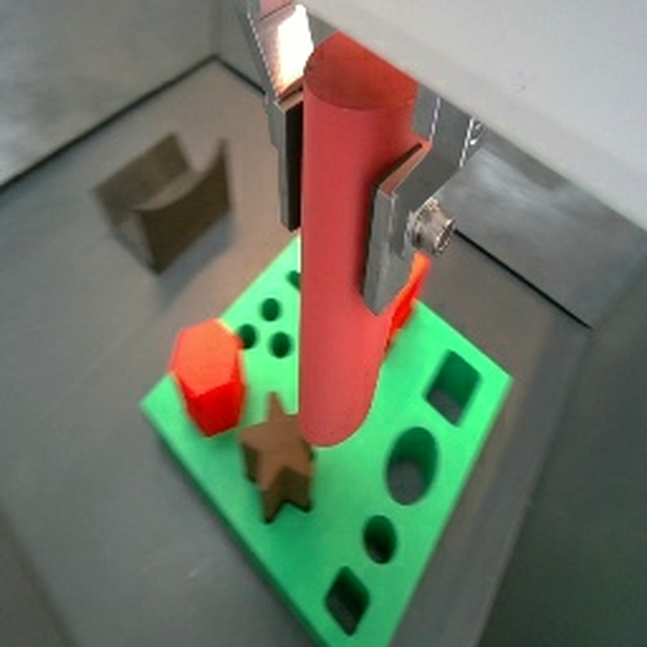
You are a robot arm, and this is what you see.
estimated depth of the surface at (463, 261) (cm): 48.7
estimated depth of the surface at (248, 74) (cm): 63.2
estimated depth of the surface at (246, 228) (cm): 49.1
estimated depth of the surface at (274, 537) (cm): 28.5
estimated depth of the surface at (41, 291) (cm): 43.1
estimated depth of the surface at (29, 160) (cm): 50.7
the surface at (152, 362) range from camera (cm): 40.1
